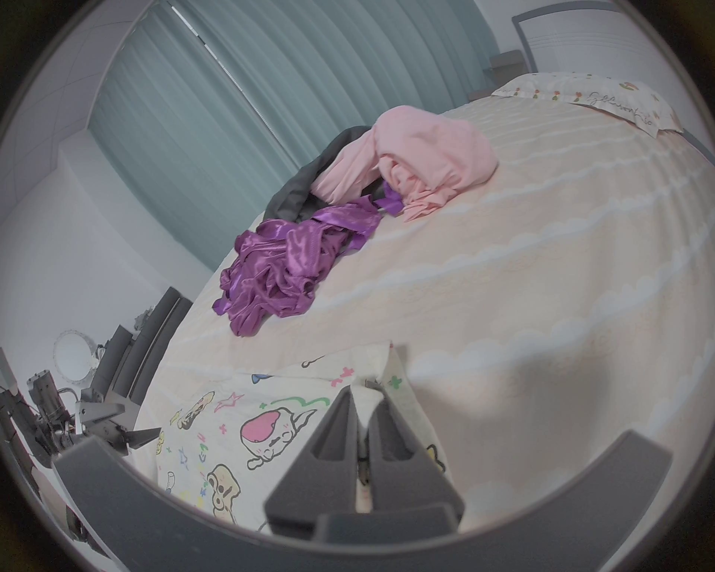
> Report the depth value at the point at (340, 194).
256 millimeters
> Tell me the distance from the viewpoint to the point at (246, 248).
288 millimeters
> Can you see whether the point at (202, 224) or the point at (441, 290) is farther from the camera?
The point at (202, 224)
> Is the point at (473, 205) in excess of 300 millimeters from the lens? Answer yes or no.
No
